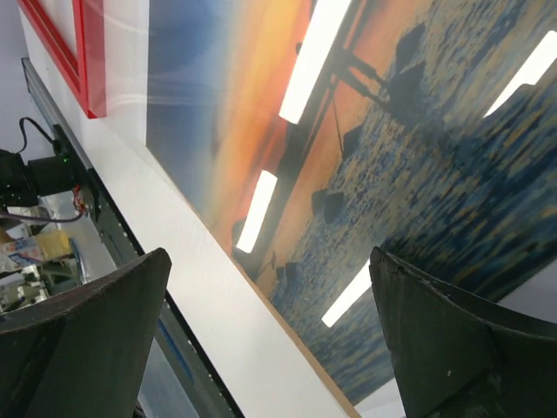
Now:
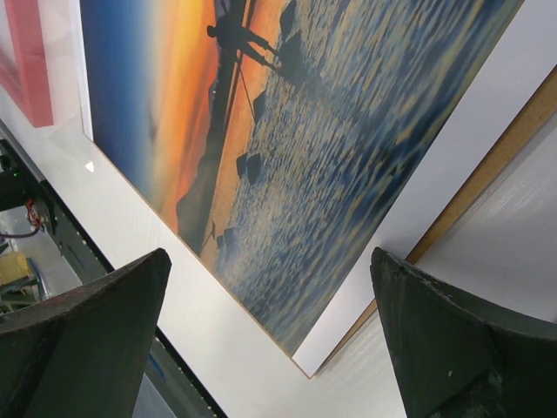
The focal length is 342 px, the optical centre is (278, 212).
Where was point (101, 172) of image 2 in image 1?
[150, 176]
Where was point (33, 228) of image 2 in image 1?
[77, 213]
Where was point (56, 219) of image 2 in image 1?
[99, 207]
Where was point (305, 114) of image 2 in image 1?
[414, 160]
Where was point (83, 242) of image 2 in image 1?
[124, 234]
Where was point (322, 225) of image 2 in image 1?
hidden
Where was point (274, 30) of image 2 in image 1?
[387, 57]
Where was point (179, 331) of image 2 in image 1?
[219, 345]
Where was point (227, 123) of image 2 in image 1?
[307, 153]
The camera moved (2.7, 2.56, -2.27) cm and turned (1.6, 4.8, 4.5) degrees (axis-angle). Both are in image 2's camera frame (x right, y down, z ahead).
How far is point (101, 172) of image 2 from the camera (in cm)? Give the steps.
Same point in image 1: (150, 176)
Lens distortion: small
Without the rotation = (150, 176) rotated by (-1.6, -4.8, -4.5) degrees = (114, 196)
Parallax in y = 196 − 172 = 24 px
Pixels from centre = 196 − 212 = -16 px
Depth = (focal length × move down − pixels from centre × move ahead) / parallax = (342 × 2.56 − (-16) × (-2.27)) / 24 = (875.52 − 36.32) / 24 = 839.2 / 24 = 35.0 cm
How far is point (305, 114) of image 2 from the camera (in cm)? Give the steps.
Same point in image 1: (414, 160)
Lens distortion: small
Without the rotation = (414, 160) rotated by (-1.6, -4.8, -4.5) degrees = (377, 162)
Parallax in x = 377 − 305 = 72 px
Pixels from centre = 377 − 278 = 99 px
Depth = (focal length × move right − pixels from centre × move ahead) / parallax = (342 × 2.7 − 99 × (-2.27)) / 72 = (923.4 − (-224.73)) / 72 = 1148.13 / 72 = 15.9 cm
